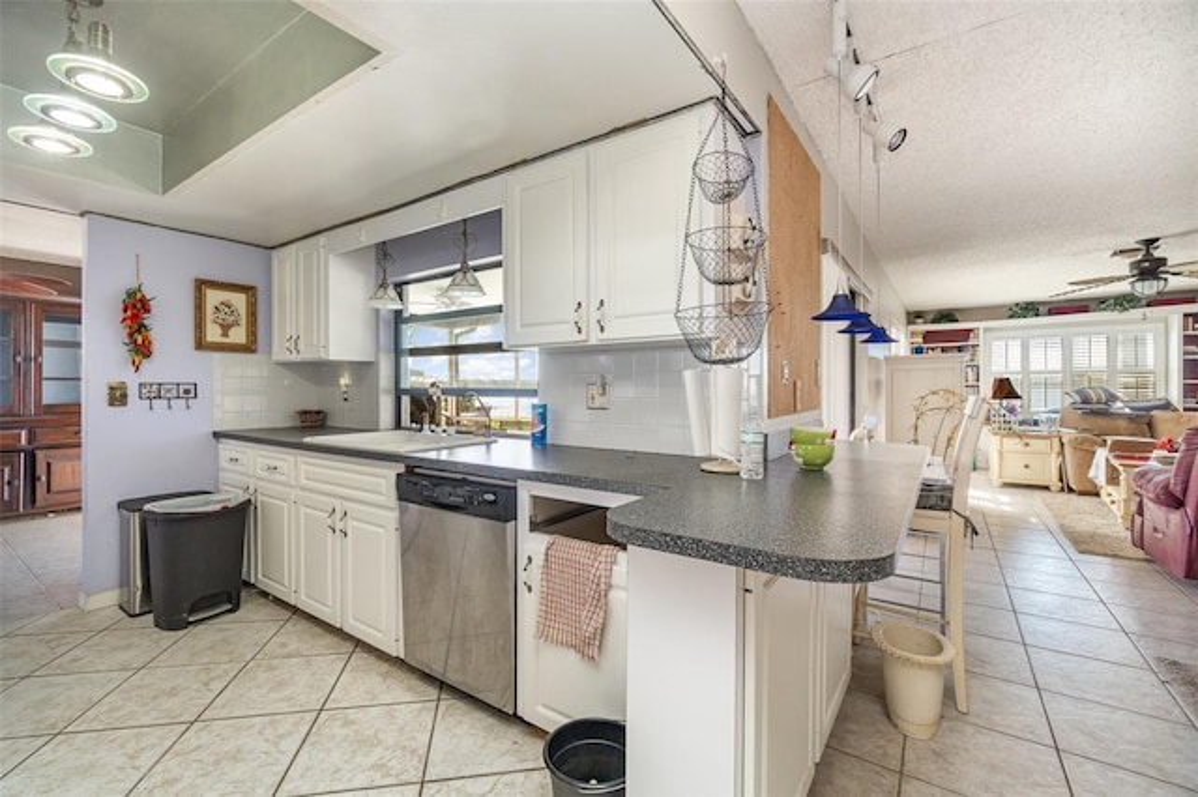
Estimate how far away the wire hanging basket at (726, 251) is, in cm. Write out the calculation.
Edge pixels: (686, 241), (765, 241)
True size: about 26.3 cm
Size in pixels = 765 - 686 = 79 px
Focal length: about 530 px
Depth = focal length * true size / size in pixels = 530 * 26.3 / 79 = 176.4 cm
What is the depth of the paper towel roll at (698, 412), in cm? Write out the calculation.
Edge pixels: (693, 367), (705, 456)
True size: about 30.3 cm
Size in pixels = sqrt((705 - 693)^2 + (456 - 367)^2) = 90 px
Depth = focal length * true size / size in pixels = 530 * 30.3 / 90 = 178.4 cm
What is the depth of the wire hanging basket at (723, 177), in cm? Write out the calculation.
Edge pixels: (693, 174), (753, 174)
True size: about 19.8 cm
Size in pixels = 753 - 693 = 60 px
Depth = focal length * true size / size in pixels = 530 * 19.8 / 60 = 174.9 cm
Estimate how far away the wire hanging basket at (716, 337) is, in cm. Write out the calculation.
Edge pixels: (676, 321), (770, 310)
True size: about 32.5 cm
Size in pixels = sqrt((770 - 676)^2 + (321 - 310)^2) = 95 px
Depth = focal length * true size / size in pixels = 530 * 32.5 / 95 = 181.3 cm
